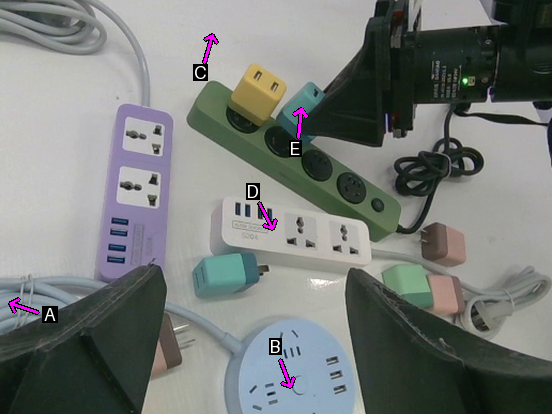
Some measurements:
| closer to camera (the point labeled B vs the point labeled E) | point labeled B |
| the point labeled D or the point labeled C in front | point labeled D |
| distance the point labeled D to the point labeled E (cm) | 11.2 |
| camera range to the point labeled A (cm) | 26.0 |
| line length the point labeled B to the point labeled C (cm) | 38.4 |
